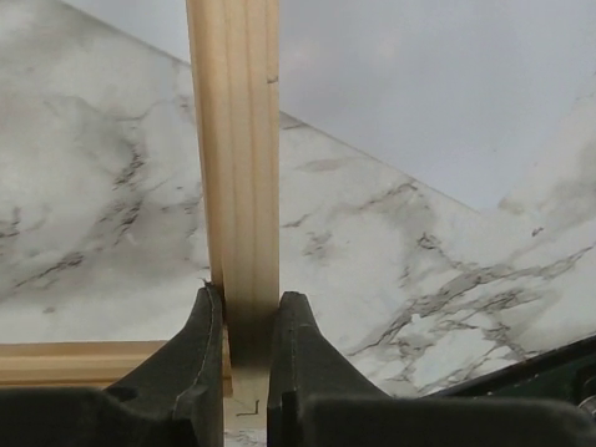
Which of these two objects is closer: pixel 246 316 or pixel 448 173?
pixel 246 316

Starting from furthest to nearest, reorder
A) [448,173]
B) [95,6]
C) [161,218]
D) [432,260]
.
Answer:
[432,260], [448,173], [161,218], [95,6]

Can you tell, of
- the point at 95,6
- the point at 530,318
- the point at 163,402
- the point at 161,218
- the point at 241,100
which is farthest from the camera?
the point at 530,318

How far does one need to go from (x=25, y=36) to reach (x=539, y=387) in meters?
0.380

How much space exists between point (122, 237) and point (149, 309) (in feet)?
0.135

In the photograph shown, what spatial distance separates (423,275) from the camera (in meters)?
0.268

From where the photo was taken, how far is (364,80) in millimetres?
205

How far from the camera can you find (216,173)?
0.357 ft

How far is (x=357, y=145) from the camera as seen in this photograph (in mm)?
219

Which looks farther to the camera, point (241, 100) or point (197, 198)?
point (197, 198)

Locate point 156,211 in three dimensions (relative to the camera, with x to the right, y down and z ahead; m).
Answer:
(-0.060, -0.005, 0.206)

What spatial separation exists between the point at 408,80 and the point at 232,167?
0.129 m

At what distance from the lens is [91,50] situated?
0.561 ft

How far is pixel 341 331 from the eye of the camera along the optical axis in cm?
27.1

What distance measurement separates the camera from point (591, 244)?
296 millimetres

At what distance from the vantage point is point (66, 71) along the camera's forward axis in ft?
0.564

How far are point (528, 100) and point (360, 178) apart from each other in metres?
0.088

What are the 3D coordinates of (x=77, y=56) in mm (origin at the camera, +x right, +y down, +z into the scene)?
(-77, -59, 170)

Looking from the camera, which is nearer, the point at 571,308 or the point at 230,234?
the point at 230,234

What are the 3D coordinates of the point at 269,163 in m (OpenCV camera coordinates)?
(-0.006, -0.013, 0.109)

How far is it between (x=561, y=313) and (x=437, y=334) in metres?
0.092

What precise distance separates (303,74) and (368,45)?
0.094 ft

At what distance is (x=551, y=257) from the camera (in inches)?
11.47
